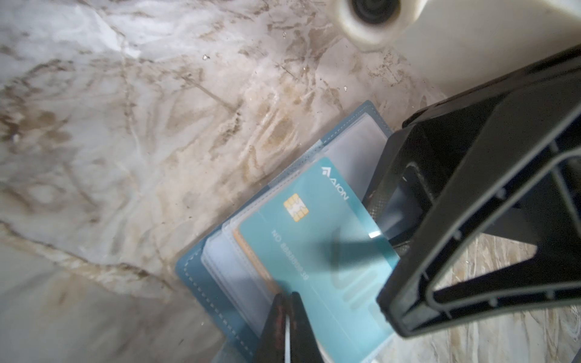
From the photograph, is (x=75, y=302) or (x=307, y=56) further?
(x=307, y=56)

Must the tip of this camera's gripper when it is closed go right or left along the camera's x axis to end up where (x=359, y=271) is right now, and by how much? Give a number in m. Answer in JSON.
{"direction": "right", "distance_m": 0.037}

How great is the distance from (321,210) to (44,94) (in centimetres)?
13.4

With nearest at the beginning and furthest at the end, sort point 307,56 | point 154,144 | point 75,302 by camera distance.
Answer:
point 75,302, point 154,144, point 307,56

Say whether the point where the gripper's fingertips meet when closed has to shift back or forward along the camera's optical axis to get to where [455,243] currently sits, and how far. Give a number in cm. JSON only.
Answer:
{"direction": "back", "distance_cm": 3.1}

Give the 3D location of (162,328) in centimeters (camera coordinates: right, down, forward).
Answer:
(-5.2, 5.4, 8.7)

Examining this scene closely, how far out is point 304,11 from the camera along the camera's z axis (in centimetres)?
16.6

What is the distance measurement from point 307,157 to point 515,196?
9.0 cm

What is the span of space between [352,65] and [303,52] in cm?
4.5

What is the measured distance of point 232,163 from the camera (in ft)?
0.375

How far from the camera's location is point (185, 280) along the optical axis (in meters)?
0.092

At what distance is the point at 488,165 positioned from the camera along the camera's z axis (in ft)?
0.201

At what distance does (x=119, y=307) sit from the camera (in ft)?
0.273

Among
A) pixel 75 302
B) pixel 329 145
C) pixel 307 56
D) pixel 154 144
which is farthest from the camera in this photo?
pixel 307 56

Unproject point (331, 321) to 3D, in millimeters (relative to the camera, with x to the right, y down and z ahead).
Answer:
(22, 59, 98)

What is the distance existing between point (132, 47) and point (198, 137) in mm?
56

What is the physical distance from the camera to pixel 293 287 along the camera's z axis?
98mm

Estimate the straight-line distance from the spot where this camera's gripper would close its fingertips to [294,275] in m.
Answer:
0.015

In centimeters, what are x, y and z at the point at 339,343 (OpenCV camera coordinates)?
(2.5, 6.8, 9.8)

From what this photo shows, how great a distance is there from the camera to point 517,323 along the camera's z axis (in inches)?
6.82

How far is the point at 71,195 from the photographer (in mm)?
86

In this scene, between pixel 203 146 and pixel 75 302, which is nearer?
pixel 75 302

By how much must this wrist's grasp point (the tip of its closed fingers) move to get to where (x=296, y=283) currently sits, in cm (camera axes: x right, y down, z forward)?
(0.6, -0.9, 0.4)

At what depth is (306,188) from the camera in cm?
10.4

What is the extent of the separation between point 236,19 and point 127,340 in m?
0.177

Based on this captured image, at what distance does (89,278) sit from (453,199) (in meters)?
0.136

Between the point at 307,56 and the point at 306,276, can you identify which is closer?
the point at 306,276
